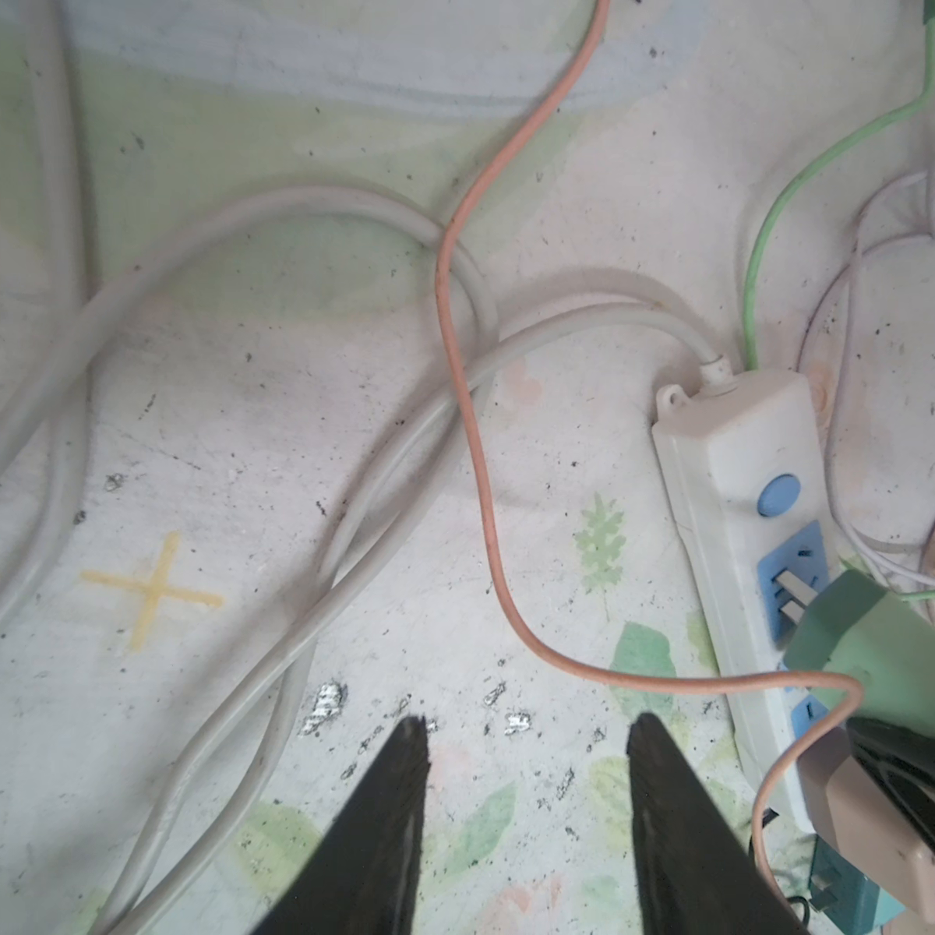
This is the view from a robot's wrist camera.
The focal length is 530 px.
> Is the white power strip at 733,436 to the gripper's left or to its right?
I'd say right.
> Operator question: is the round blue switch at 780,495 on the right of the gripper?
Yes.
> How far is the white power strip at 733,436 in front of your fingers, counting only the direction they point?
Estimated 9.7 cm.
